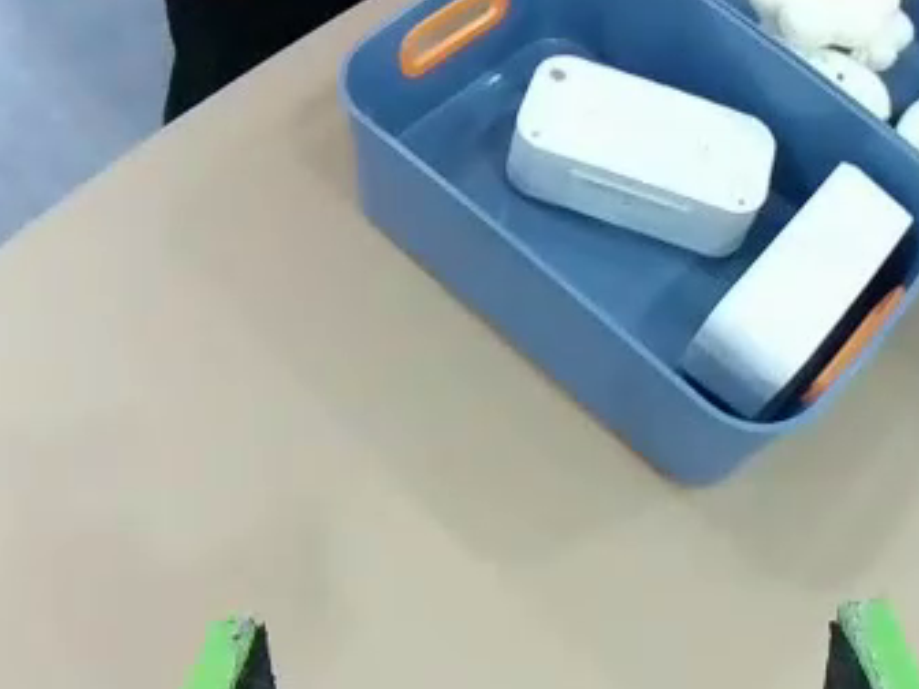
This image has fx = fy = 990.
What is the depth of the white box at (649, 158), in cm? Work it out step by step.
Actual size ~ 13.7 cm
Endpoints: (517, 114), (766, 197)
Size in the image = sqrt((766 - 517)**2 + (197 - 114)**2) = 262 px
Depth = focal length * actual size / size in the image = 990 * 13.7 / 262 = 51.8 cm
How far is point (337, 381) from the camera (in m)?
0.488
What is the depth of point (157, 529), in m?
0.442
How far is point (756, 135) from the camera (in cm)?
52.2
